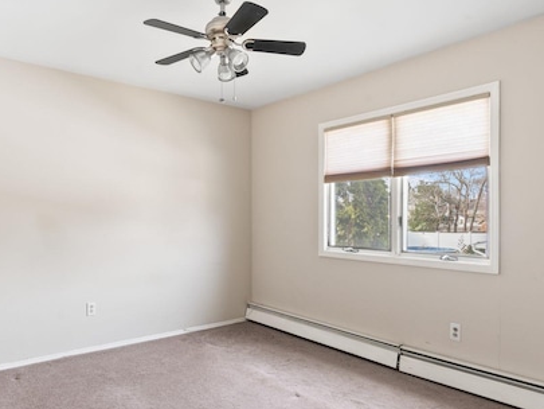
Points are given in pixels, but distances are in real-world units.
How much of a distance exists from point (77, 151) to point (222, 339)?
2.28 m

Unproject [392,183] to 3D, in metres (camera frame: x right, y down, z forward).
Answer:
(1.03, -0.17, 3.70)

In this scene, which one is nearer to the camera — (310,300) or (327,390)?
(327,390)

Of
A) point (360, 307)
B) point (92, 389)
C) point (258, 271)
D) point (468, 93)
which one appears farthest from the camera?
point (258, 271)

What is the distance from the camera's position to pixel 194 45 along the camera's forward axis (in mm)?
3026

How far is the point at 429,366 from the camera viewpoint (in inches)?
124

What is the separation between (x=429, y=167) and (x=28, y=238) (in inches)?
131

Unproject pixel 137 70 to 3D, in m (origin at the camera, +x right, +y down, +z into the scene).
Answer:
(-1.19, -1.17, 3.51)

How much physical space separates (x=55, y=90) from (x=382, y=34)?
265 cm

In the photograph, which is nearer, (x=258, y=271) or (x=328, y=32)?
(x=328, y=32)

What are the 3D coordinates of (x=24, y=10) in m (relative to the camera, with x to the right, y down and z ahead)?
(-1.55, -1.22, 2.44)

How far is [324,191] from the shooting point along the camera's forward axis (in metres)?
4.17

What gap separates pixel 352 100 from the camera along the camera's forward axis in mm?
3932

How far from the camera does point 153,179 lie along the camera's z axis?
3994mm

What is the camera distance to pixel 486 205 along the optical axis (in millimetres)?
3143

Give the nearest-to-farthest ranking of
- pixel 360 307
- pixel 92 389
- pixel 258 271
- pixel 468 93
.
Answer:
pixel 92 389 → pixel 468 93 → pixel 360 307 → pixel 258 271

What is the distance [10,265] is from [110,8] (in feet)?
6.95

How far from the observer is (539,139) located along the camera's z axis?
2864 mm

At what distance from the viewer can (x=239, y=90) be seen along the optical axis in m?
4.19

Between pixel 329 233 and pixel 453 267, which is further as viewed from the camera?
pixel 329 233

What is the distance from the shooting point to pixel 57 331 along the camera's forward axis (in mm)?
3263

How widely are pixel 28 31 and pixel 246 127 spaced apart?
2600 millimetres

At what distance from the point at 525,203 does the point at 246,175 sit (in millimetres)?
2795
